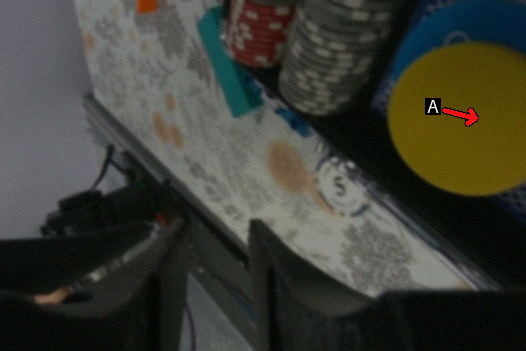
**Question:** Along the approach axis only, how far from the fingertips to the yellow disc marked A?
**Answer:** About 0.6 cm.

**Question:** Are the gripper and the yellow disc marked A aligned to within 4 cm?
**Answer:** No.

